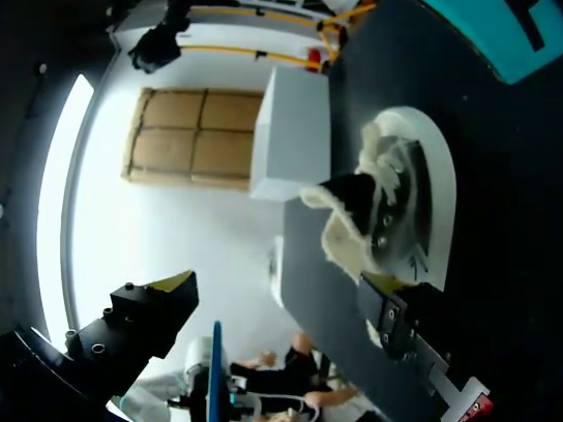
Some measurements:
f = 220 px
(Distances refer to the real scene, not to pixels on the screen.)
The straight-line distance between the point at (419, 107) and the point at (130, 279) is 1.91 m.
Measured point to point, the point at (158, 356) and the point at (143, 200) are 1.73 m apart.
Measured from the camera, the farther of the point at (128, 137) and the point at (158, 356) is the point at (128, 137).
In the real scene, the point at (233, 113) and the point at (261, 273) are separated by 1.23 m, point to point.
